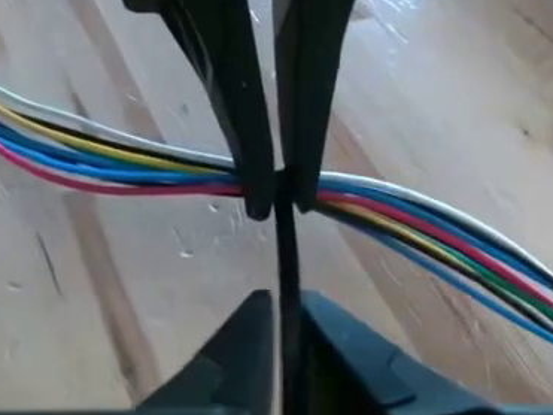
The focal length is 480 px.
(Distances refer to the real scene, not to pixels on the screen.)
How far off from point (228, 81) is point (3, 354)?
3.89 inches

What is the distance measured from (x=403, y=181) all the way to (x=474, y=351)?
0.068 m

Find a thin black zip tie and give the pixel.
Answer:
(286,253)

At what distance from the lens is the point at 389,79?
0.229 metres

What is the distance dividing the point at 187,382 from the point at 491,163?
0.598 ft

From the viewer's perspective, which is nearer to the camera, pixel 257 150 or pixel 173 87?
pixel 257 150

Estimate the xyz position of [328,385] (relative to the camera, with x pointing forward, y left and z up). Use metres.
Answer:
(0.076, -0.008, -0.028)

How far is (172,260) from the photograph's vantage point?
0.514ft

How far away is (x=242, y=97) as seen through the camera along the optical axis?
0.112 meters

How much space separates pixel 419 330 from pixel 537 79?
15.8 cm

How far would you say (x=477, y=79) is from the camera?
24.0 centimetres

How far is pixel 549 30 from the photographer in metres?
0.275

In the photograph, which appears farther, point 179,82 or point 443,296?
point 179,82

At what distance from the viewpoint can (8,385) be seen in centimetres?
12.6

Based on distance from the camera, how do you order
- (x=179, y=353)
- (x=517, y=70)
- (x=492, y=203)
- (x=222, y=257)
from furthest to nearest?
(x=517, y=70) → (x=492, y=203) → (x=222, y=257) → (x=179, y=353)

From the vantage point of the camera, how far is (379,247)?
6.90 inches

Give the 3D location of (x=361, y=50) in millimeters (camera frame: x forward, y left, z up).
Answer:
(237, -40, 75)

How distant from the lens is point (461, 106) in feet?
0.742
